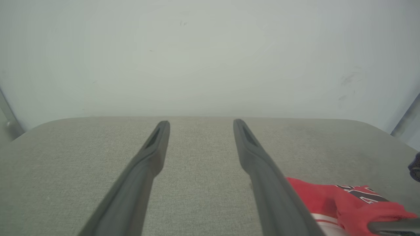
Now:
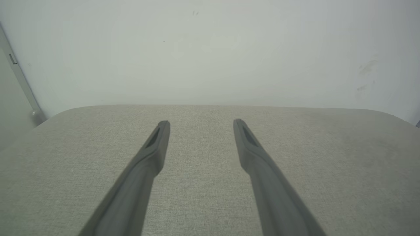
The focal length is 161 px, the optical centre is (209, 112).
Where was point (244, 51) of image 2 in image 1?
[232, 62]
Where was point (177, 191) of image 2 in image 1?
[162, 220]
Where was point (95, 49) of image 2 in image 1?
[76, 57]
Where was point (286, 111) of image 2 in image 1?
[272, 124]
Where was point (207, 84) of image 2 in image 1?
[195, 94]
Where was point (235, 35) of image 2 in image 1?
[222, 47]
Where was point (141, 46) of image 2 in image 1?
[126, 55]
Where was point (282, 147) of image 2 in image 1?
hidden
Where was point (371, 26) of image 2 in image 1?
[352, 40]
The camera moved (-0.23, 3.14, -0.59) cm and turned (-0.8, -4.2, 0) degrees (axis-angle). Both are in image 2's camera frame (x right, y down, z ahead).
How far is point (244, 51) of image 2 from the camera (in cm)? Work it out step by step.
In image 1: (232, 62)
Lens distortion: small
With the camera's turn undone = (232, 62) rotated by (0.8, 4.2, 0) degrees = (244, 59)
Parallax in y = 59 - 51 = 8 px, too small to triangulate
Estimated depth ≈ 60.1 cm
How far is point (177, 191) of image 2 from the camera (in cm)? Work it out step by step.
In image 1: (162, 220)
Lens distortion: small
With the camera's turn undone = (162, 220) rotated by (0.8, 4.2, 0) degrees = (175, 215)
Parallax in y = 215 - 191 = 24 px
Pixels from centre = 215 - 112 = 103 px
Depth = (focal length · move down - pixels from centre · move ahead) / parallax = (161 · 3.14 - 103 · (-0.59)) / 24 = (505.54 - (-60.77)) / 24 = 566.31 / 24 = 23.6 cm
